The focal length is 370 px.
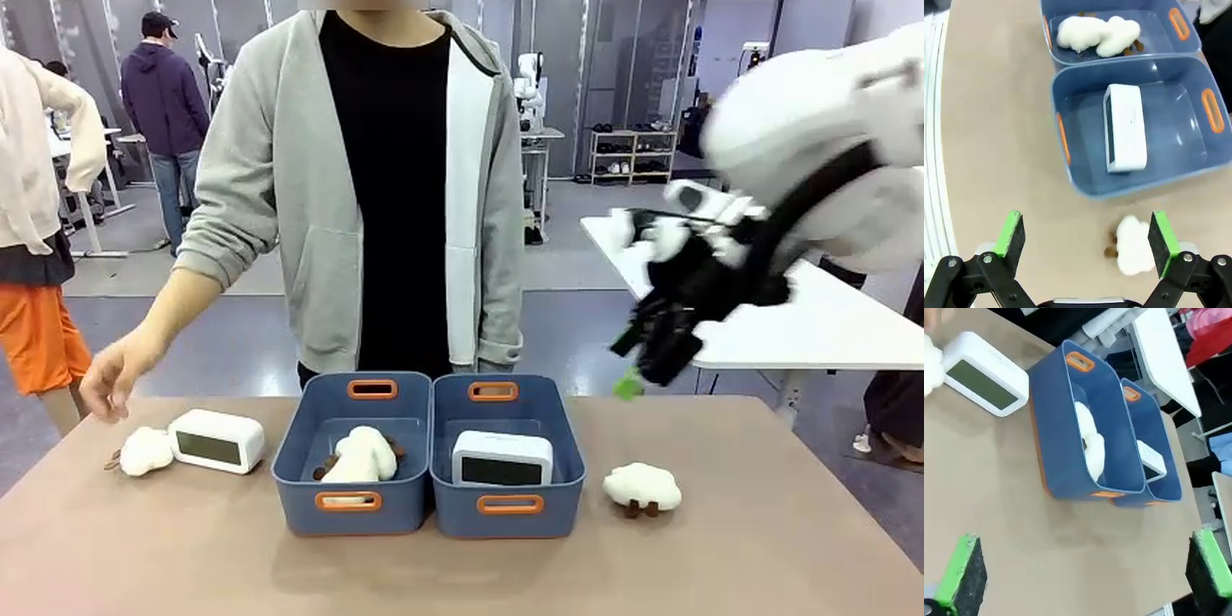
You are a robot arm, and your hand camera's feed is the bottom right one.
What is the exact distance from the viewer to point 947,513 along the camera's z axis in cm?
44.1

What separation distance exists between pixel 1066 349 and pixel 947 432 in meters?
0.298

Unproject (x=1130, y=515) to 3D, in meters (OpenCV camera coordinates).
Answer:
(0.117, 0.120, 0.816)

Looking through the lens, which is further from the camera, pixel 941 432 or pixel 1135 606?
pixel 1135 606

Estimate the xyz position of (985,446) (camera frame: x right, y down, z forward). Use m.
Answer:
(-0.135, -0.022, 0.531)

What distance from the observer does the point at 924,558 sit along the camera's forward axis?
1.288ft

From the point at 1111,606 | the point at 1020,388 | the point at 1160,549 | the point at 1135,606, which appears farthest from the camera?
the point at 1160,549

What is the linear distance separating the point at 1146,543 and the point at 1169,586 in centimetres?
13.8

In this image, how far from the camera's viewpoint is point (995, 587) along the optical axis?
0.461 metres

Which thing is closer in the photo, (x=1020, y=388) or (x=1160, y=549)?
(x=1020, y=388)

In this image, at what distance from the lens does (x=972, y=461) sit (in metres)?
0.501

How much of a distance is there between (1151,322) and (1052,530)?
1.334 metres

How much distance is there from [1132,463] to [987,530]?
1.142 ft

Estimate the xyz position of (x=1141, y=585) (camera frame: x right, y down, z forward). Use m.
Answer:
(0.136, 0.266, 0.762)

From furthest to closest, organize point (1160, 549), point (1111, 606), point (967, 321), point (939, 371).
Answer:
point (1160, 549) > point (1111, 606) > point (967, 321) > point (939, 371)

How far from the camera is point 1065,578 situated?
575 millimetres

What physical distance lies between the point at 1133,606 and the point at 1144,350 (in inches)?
38.98

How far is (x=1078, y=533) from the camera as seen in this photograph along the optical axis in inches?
25.28

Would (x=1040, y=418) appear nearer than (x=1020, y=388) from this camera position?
No

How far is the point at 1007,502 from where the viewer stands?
1.750 feet

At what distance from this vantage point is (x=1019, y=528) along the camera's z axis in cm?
53.4

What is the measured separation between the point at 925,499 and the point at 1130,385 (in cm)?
56.4

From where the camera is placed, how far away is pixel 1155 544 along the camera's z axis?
0.871m
